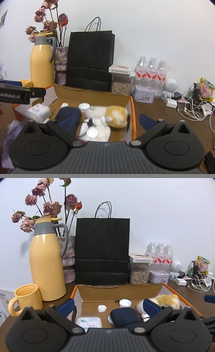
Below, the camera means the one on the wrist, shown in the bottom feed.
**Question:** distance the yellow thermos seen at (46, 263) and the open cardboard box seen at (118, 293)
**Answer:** That's roughly 275 mm.

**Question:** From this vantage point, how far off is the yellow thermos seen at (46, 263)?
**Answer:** Close to 321 mm.

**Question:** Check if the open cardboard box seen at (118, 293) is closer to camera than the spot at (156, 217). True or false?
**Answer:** True.

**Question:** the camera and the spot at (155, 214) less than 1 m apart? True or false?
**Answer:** True.

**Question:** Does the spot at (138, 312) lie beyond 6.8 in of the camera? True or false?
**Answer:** True.

